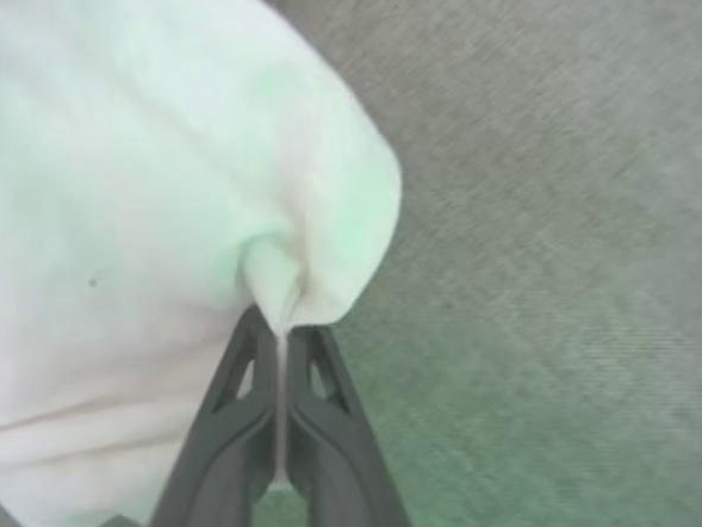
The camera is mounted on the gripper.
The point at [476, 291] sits 0.12 meters from the camera.
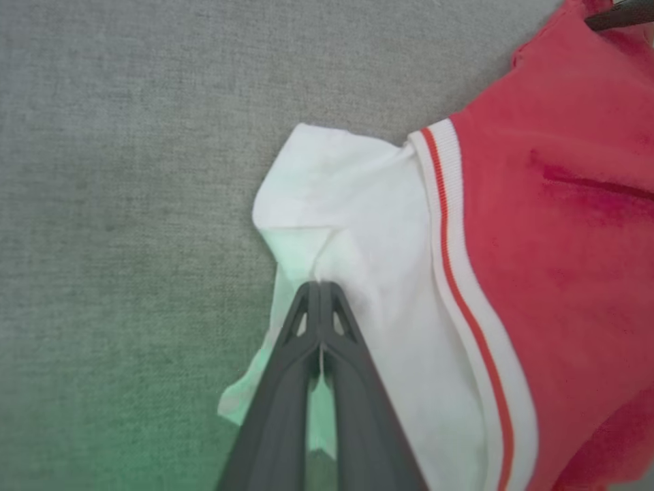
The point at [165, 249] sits 0.10 meters from the camera.
